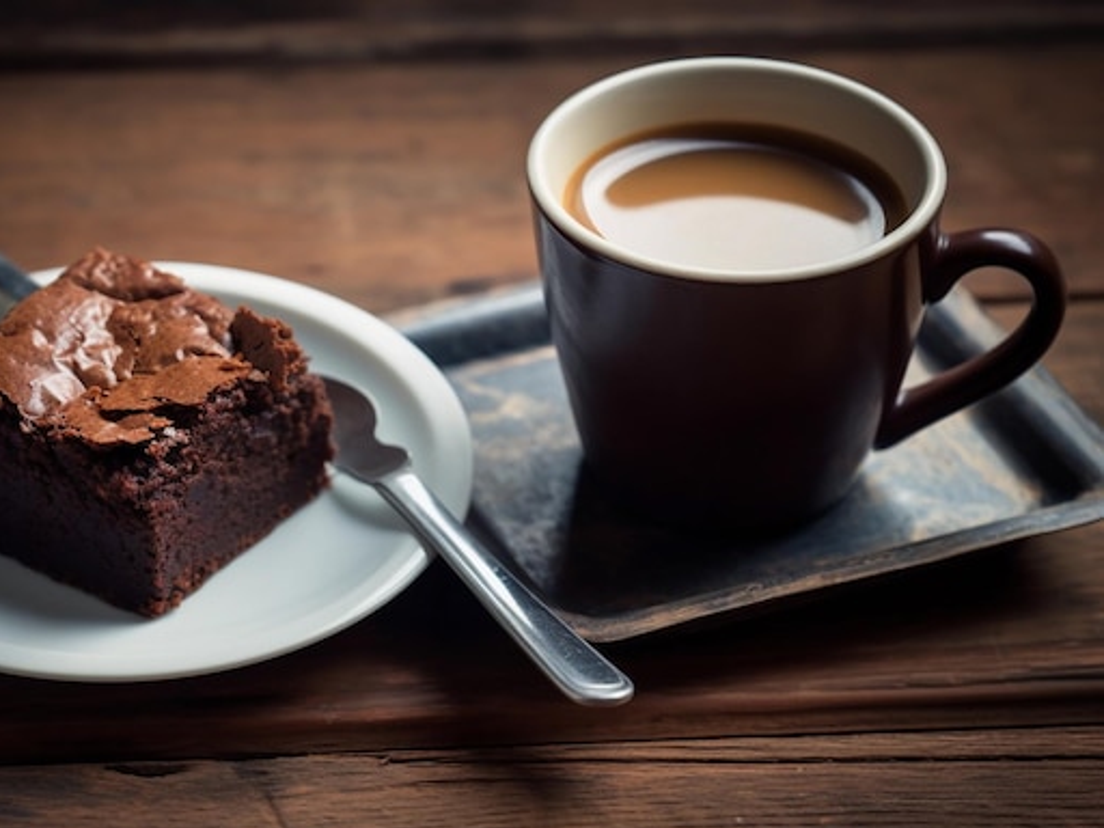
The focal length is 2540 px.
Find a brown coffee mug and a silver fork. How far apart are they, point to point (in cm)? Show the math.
Brown coffee mug: pixel (768, 330), depth ≈ 52.5 cm
Silver fork: pixel (471, 555), depth ≈ 53.4 cm
Offset in the image plane ≈ 7.7 cm
Depth offset = 53.4 − 52.5 = 0.9 cm
Straight-line distance = √(offset in the image plane² + depth offset²) = √(7.7² + 0.9²) = 7.8 cm
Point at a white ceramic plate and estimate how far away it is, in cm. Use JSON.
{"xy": [61, 619], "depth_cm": 54.1}
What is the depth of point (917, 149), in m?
0.554
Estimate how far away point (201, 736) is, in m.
0.528
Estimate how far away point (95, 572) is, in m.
0.549
